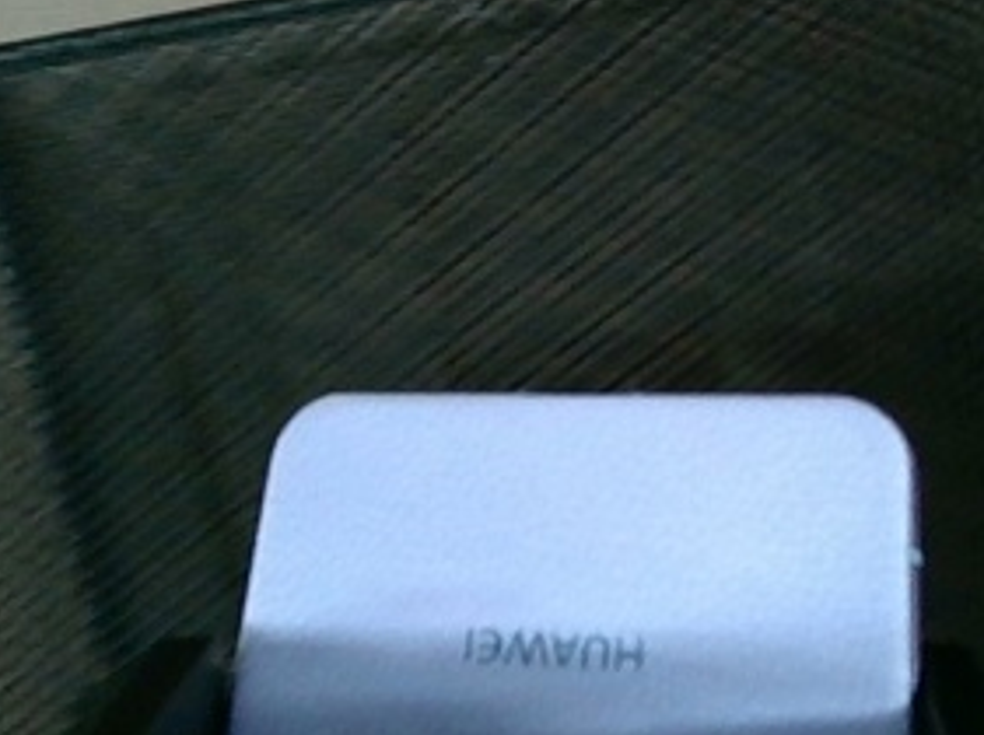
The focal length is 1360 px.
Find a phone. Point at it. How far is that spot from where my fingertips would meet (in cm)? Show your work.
Where the fingertips would meet: at (574, 694), depth: about 16.4 cm
Phone: at (576, 621), depth: about 14.2 cm
Forward = object depth - fingertip depth = 14.2 - 16.4 = -2.2 cm
Right of the fingertips: about 0.2 cm
Down from the fingertips: about -1.6 cm
Distance = sqrt(forward^2 + right^2 + down^2) = sqrt((-2.2)^2 + 0.2^2 + (-1.6)^2) = 2.7 cm
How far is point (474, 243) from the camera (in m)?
0.266
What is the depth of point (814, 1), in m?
0.252
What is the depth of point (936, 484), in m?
0.266
